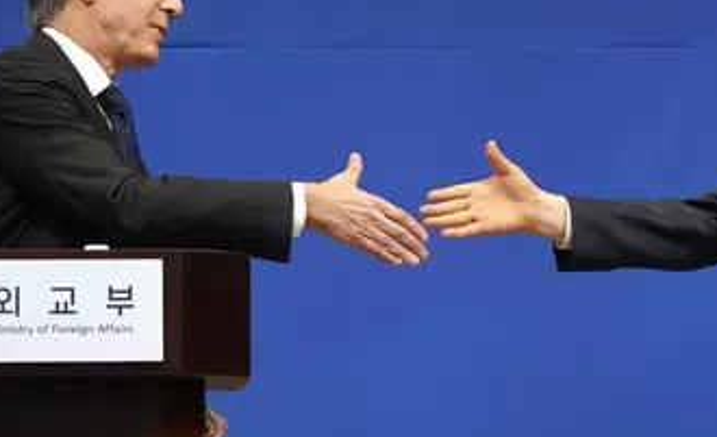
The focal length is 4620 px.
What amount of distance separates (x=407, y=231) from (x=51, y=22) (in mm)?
741

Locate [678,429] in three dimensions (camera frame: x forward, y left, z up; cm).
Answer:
(920, -64, -42)

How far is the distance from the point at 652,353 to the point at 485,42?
71cm

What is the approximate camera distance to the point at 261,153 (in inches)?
367

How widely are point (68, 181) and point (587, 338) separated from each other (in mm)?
2811

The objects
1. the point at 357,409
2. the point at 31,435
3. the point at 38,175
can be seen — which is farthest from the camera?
the point at 357,409

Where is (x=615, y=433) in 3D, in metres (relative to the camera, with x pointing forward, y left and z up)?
(9.21, -0.51, -0.43)

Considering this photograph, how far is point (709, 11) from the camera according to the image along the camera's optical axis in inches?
367

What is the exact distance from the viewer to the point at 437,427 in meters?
9.25

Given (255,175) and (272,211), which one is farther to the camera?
(255,175)

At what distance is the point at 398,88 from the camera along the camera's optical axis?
931cm

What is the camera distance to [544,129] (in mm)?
9284

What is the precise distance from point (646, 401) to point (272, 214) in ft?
8.89

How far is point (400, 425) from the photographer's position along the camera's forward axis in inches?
364

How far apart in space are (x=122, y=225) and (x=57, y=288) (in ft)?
3.34

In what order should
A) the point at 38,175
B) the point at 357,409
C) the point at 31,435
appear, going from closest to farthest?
1. the point at 31,435
2. the point at 38,175
3. the point at 357,409

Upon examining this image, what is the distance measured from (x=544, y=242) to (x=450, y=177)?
0.81 ft

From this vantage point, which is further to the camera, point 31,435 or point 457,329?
point 457,329

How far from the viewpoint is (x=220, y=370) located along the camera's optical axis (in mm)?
5685

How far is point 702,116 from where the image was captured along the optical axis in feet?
30.5

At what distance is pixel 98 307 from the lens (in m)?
5.51

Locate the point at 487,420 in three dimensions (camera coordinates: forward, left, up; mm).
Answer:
(9244, -259, -404)
